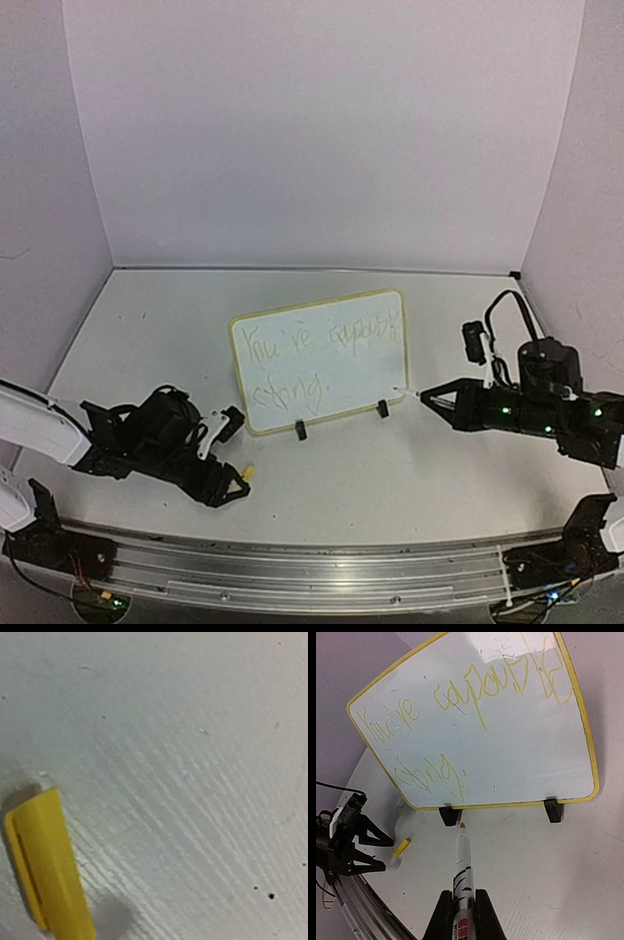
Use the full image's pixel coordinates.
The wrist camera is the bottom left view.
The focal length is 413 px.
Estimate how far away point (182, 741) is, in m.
0.129
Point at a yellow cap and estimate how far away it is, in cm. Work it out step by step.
Location: (49, 867)
Edges: (17, 880), (76, 865)
Size in pixels = √((76 − 17)² + (880 − 865)²) = 61 px
Physical size ≈ 1.6 cm
Depth = focal length × physical size ÷ size in pixels = 413 × 1.6 ÷ 61 = 10.8 cm
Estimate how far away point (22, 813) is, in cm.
10.0
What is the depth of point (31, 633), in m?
0.113
